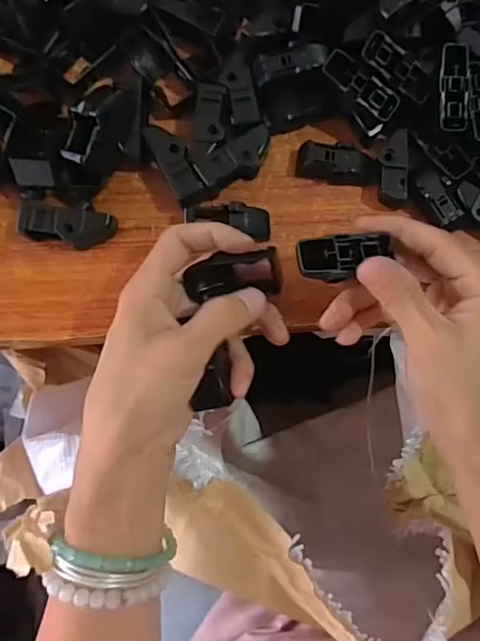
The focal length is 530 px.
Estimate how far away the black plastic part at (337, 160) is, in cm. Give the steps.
Edge pixels: (295, 160), (379, 169)
Real size ≈ 5.1 cm
Size in pixels = sqrt((379 - 295)^2 + (169 - 160)^2) = 84 px
Depth = focal length * real size / size in pixels = 530 * 5.1 / 84 = 32.2 cm
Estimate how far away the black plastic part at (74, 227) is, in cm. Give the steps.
Edge pixels: (18, 218), (116, 233)
Real size ≈ 5.6 cm
Size in pixels = sqrt((116 - 18)^2 + (233 - 218)^2) = 99 px
Depth = focal length * real size / size in pixels = 530 * 5.6 / 99 = 30.0 cm
